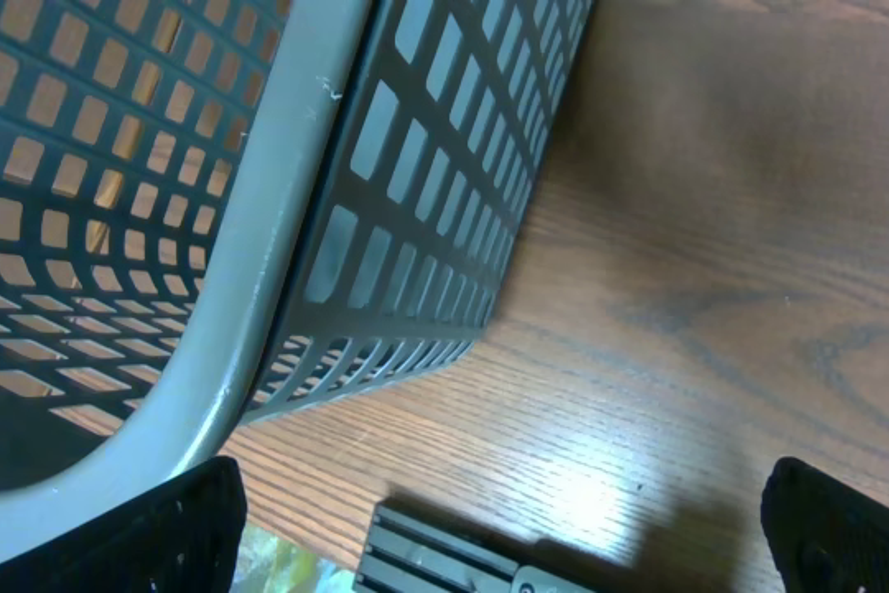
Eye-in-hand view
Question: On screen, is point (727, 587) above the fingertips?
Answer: No.

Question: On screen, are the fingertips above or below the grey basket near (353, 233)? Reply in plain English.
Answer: In the photo, the fingertips are below the grey basket near (353, 233).

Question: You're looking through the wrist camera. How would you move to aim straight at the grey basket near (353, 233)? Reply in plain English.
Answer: To line the gripper up with the grey basket, it should move 39 millimetres to the left and 26 millimetres up.

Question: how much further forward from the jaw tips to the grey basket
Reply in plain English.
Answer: Along the gripper's pointing direction, the grey basket lies ahead of the fingertips by 63 millimetres.

